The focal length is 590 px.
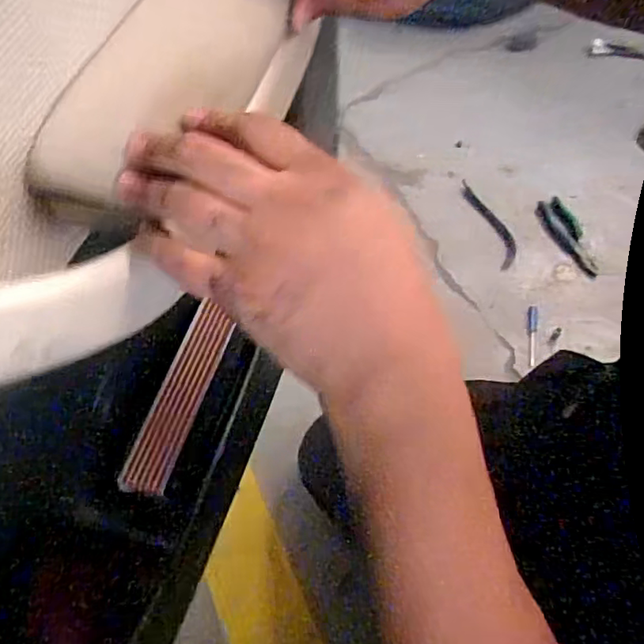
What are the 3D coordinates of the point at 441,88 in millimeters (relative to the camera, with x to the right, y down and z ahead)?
(294, -573, 1452)

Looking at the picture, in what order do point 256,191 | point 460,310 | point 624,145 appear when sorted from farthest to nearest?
point 624,145
point 460,310
point 256,191

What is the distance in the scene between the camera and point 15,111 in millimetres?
292

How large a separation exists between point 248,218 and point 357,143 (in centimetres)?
120.2

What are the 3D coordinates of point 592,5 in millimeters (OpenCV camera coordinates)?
(209, -244, 457)

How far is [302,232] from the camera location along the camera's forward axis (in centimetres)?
24.9

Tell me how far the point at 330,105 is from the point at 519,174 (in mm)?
484

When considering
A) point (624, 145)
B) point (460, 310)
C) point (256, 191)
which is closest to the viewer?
point (256, 191)

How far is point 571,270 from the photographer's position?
3.882 feet

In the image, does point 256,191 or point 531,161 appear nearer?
point 256,191

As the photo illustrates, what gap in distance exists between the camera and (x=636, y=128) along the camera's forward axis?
51.81 inches

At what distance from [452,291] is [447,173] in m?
0.332

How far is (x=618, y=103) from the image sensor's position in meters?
1.337

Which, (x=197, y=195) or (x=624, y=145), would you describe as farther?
(x=624, y=145)

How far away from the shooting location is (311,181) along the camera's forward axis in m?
0.258

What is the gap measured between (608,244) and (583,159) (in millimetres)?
242

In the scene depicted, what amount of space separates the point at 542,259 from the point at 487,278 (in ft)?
0.422

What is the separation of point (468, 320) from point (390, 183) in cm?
39.4

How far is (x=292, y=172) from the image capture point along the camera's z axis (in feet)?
0.852

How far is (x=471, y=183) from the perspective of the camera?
1.336m

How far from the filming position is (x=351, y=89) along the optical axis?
56.78 inches

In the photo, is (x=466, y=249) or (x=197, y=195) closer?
(x=197, y=195)

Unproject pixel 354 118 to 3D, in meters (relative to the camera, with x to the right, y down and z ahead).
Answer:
(0.079, -0.488, 1.417)
